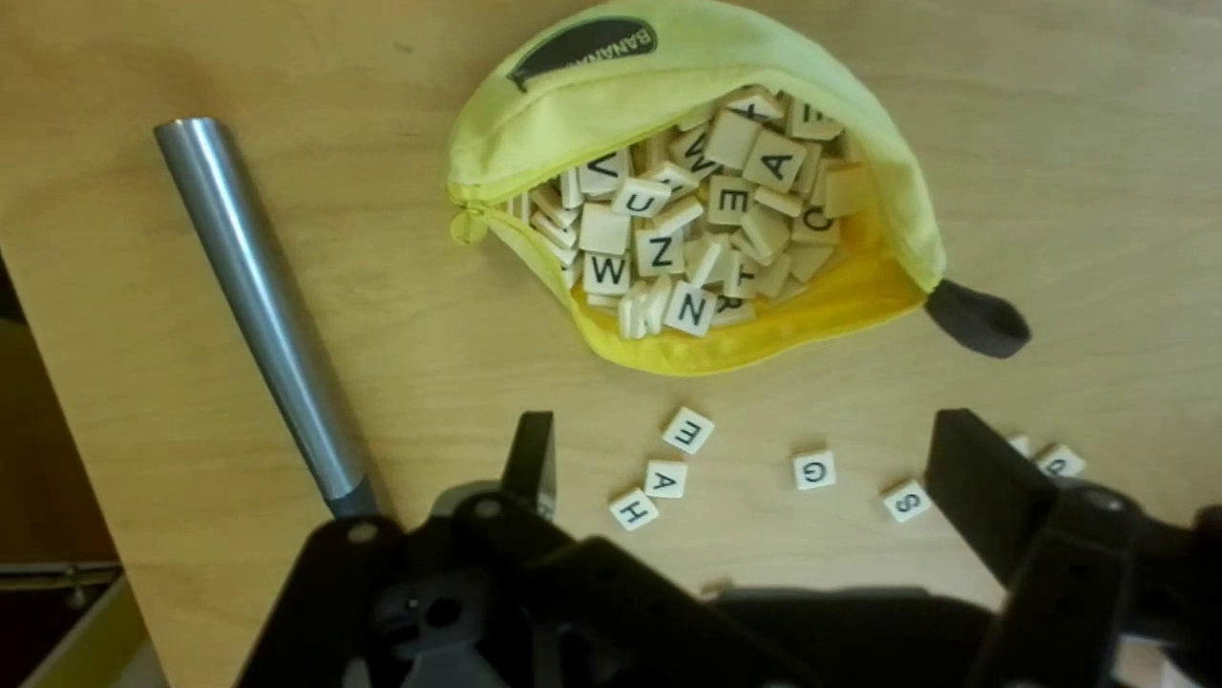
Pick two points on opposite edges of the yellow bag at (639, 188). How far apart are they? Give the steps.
Physical size ≈ 15.4 cm
Edges: (452, 199), (920, 172)
Apparent size = sqrt((920 - 452)^2 + (199 - 172)^2) = 469 px
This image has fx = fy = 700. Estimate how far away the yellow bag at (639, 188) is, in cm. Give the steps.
Depth = focal length * physical size / apparent size = 700 * 15.4 / 469 = 23.0 cm
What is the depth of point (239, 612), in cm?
36.8
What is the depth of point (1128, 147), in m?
0.282
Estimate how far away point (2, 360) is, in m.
1.151
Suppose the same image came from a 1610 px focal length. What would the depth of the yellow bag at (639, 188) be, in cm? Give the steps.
Depth = focal length * physical size / apparent size = 1610 * 15.4 / 469 = 52.9 cm
